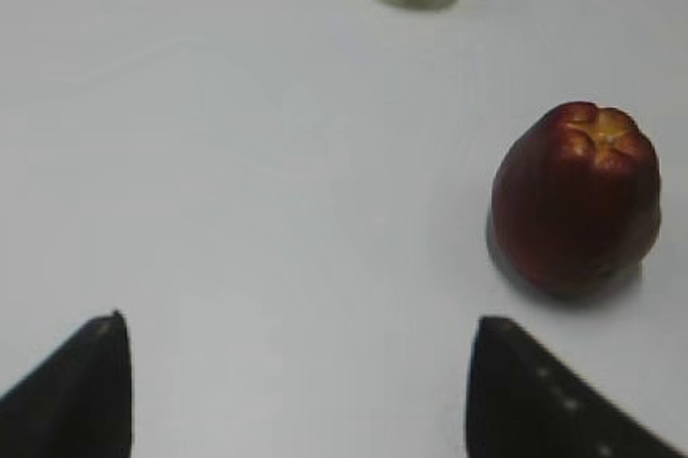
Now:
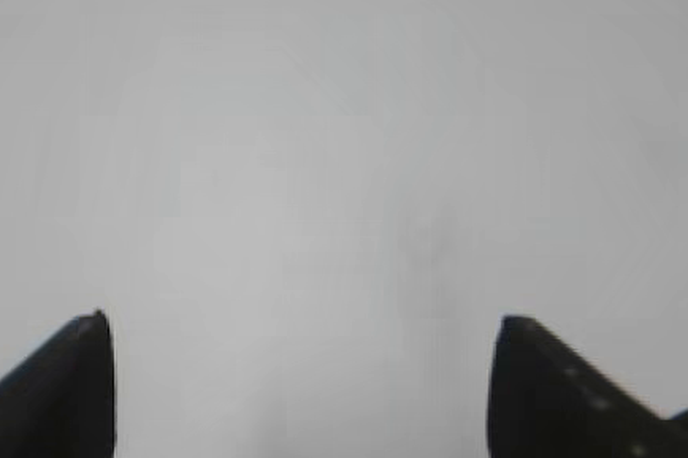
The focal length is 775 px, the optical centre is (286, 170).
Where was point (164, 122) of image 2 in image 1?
[247, 264]
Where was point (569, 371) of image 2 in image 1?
on the gripper
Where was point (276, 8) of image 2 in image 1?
[359, 191]
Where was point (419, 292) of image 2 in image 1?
out of view
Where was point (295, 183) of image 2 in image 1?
[353, 338]
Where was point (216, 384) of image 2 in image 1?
out of view
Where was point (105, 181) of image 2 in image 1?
[186, 303]
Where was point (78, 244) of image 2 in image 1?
[151, 353]
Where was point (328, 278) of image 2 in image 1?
[371, 430]
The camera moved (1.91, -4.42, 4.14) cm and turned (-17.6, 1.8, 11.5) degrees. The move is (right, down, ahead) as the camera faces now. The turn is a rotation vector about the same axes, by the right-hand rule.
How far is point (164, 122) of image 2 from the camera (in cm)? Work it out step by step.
Same point in image 1: (247, 264)
Lens distortion: small
Without the rotation = (247, 264) rotated by (17.6, -1.8, -11.5) degrees = (218, 34)
Shift in y = 34 - 122 = -88 px
Pixels from centre = 34 - 170 = -136 px
Depth = (focal length × move down - pixels from centre × move ahead) / shift = (775 × (-4.42) - (-136) × 4.14) / (-88) = (-3425.5 - (-563.04)) / (-88) = -2862.46 / (-88) = 32.5 cm
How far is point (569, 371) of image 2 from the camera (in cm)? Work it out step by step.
Same point in image 1: it moves with the camera, so can't triangulate
Depth ≈ 9.9 cm
